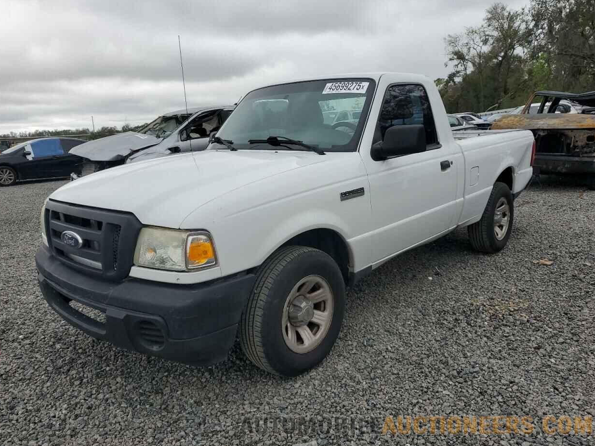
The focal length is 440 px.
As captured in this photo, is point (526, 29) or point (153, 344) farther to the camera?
point (526, 29)

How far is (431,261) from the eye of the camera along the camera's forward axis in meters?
4.80

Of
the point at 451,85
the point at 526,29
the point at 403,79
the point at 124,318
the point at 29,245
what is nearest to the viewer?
the point at 124,318

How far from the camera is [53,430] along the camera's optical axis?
2.41 meters

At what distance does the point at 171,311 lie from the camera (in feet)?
7.07

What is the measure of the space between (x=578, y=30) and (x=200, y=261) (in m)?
35.9

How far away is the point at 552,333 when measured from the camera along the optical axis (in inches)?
125

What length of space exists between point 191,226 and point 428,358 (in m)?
1.82

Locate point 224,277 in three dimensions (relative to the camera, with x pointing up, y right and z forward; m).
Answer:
(-0.28, -0.38, 2.30)

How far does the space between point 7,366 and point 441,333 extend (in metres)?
3.07

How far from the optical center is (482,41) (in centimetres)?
4892

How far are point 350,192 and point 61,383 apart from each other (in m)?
2.22

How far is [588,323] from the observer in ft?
10.8

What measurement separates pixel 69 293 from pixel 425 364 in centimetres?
223

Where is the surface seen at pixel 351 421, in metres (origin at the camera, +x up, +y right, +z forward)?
(-1.08, 0.29, 2.38)

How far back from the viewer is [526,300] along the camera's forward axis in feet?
12.2

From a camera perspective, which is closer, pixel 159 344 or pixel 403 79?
pixel 159 344

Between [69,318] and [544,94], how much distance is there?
9311 millimetres

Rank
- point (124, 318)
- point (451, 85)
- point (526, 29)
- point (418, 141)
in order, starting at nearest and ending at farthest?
point (124, 318) → point (418, 141) → point (526, 29) → point (451, 85)

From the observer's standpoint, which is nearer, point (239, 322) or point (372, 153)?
point (239, 322)

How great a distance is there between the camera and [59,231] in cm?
269

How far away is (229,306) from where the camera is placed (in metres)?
2.29

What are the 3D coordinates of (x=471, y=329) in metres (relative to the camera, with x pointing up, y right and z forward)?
(-0.80, 1.30, 3.29)
